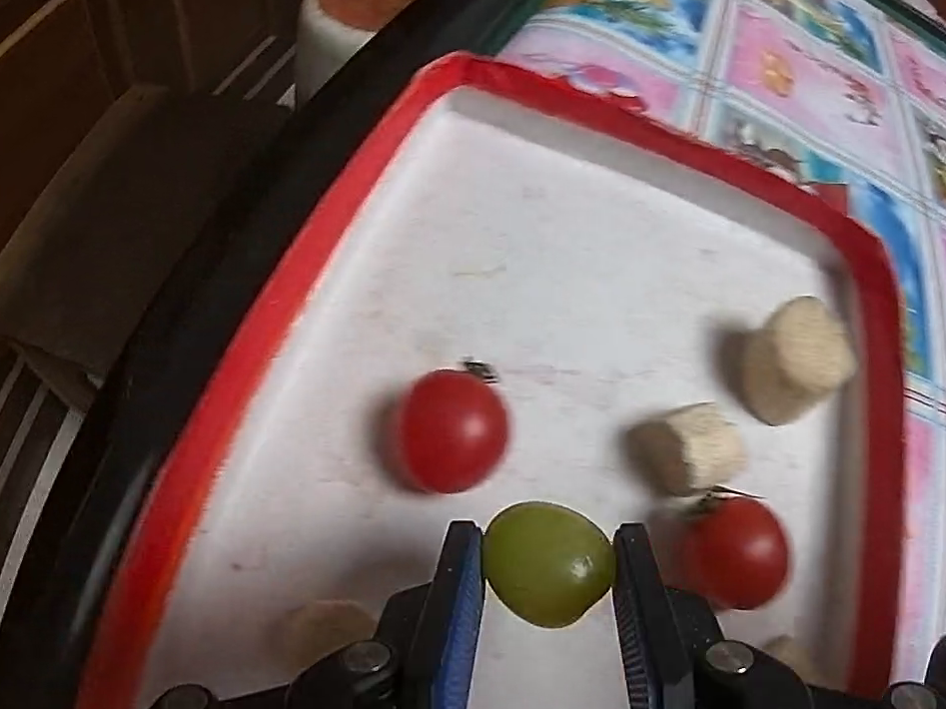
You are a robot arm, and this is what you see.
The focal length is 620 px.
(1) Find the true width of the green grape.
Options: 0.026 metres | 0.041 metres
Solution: 0.026 metres
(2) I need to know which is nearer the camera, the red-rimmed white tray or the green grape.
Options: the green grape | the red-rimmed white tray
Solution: the green grape
